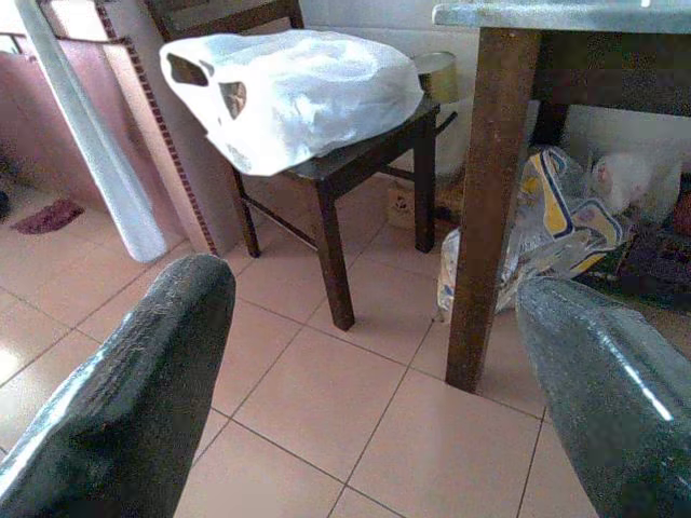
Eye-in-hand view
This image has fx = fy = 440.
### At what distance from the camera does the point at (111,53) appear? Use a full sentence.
The range from the camera to the point at (111,53) is 91.9 cm.

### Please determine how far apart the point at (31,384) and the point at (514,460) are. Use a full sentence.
The distance separating the point at (31,384) and the point at (514,460) is roughly 107.0 cm.

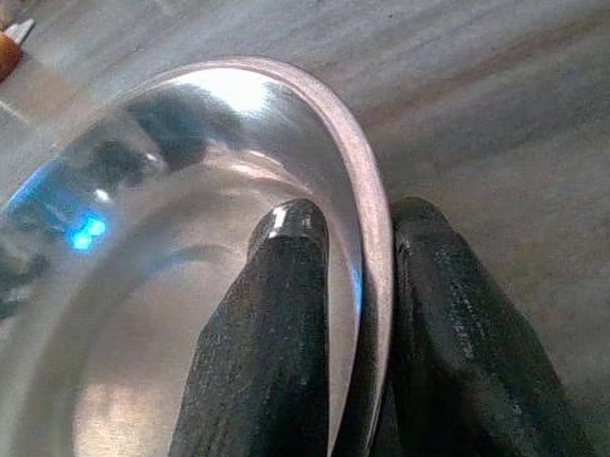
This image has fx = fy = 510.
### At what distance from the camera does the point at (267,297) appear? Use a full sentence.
The range from the camera to the point at (267,297) is 6.8 cm.

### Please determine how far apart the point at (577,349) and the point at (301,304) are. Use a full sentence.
The distance separating the point at (577,349) and the point at (301,304) is roughly 4.0 cm.

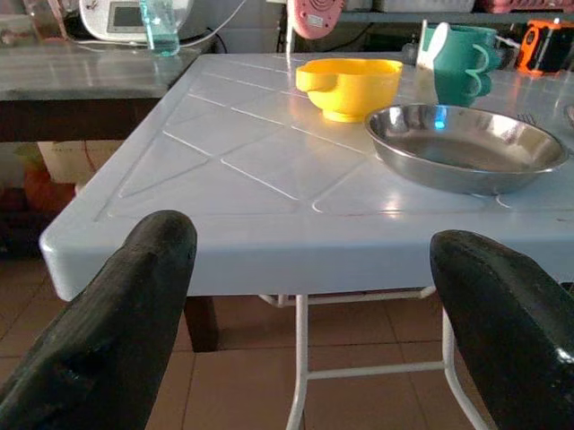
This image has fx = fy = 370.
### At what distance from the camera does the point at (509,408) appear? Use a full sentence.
The range from the camera to the point at (509,408) is 6.8 cm.

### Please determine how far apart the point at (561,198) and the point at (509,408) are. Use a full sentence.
The distance separating the point at (561,198) and the point at (509,408) is roughly 27.3 cm.

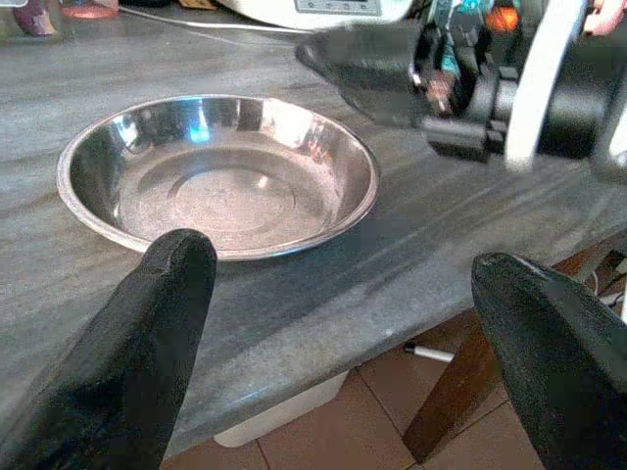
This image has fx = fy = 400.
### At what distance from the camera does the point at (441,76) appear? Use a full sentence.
The range from the camera to the point at (441,76) is 15.2 cm.

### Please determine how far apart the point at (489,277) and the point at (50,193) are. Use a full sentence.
The distance separating the point at (489,277) and the point at (50,193) is roughly 21.3 cm.

